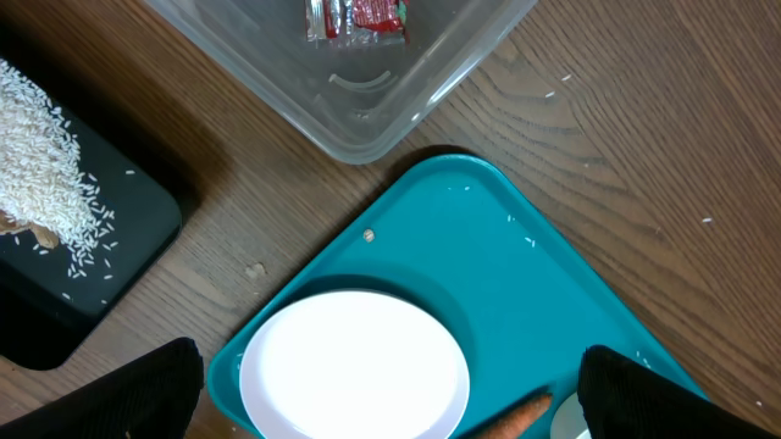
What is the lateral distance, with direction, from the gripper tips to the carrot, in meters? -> Right: 0.109 meters
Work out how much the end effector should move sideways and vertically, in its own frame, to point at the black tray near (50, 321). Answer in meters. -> Left: 0.275 meters, then down: 0.140 meters
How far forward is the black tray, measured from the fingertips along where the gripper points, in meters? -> 0.177 meters
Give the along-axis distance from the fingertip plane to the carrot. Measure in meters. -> 0.160 meters
